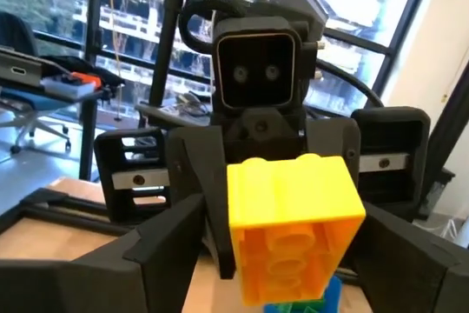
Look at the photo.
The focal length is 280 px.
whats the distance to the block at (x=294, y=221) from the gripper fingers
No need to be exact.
4 cm
